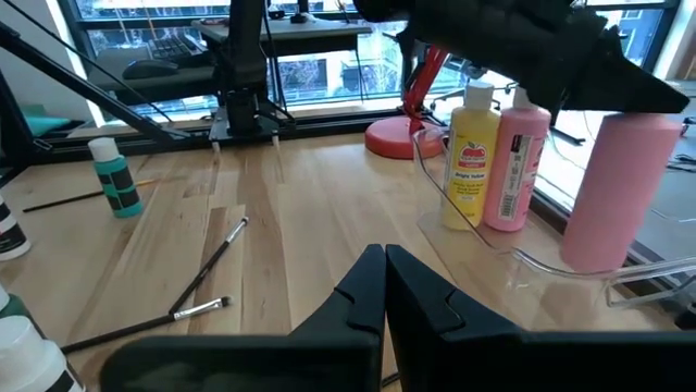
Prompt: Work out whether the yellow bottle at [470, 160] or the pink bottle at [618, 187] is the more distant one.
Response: The yellow bottle sits farther back.

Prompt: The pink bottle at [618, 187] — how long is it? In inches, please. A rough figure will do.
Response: I make the pink bottle at [618, 187] about 5 inches.

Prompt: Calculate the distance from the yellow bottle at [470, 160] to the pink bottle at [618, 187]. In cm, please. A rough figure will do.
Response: It's about 14 centimetres.

